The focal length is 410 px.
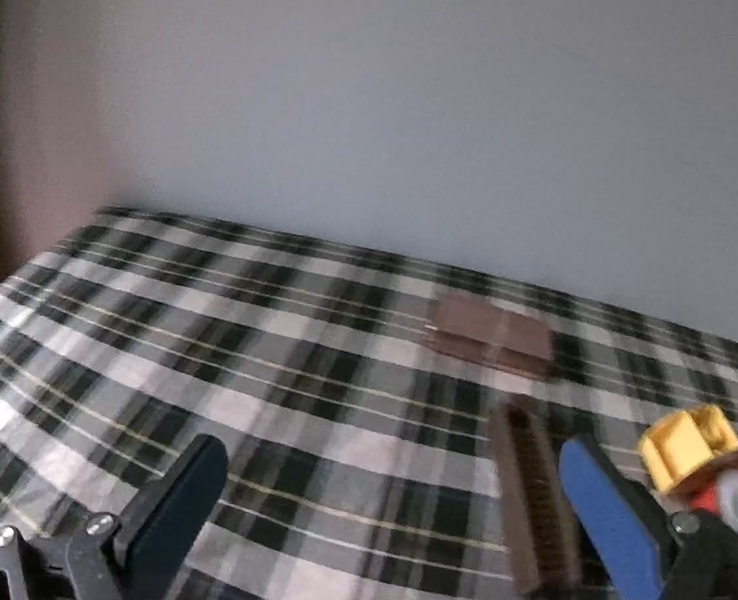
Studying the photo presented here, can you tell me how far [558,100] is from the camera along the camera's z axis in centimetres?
23.0

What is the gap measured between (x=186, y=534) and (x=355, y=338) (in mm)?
168

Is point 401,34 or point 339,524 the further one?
point 401,34

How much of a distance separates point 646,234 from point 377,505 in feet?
0.908

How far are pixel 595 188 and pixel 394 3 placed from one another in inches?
7.68

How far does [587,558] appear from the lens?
127mm

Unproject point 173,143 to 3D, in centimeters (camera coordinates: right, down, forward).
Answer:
(-18.2, -14.6, 32.3)

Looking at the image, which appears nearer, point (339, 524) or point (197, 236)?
point (339, 524)

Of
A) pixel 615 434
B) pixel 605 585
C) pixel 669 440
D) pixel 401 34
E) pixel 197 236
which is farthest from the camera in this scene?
pixel 197 236

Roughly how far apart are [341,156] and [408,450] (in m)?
0.219

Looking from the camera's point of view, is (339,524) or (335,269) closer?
(339,524)

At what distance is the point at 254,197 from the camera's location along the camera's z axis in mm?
333

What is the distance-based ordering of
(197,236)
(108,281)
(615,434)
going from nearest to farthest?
(615,434), (108,281), (197,236)

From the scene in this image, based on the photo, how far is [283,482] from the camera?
0.155 meters

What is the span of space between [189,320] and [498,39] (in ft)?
0.894

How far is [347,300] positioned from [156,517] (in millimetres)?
207

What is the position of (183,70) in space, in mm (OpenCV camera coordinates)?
(-162, -200, 281)

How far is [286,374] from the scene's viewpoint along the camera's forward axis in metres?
0.208

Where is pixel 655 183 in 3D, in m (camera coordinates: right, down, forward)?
(0.211, -0.091, 0.236)

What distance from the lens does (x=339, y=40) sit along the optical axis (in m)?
0.246

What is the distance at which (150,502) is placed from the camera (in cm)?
6.8

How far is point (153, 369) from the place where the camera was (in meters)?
0.199

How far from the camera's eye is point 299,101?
0.279m
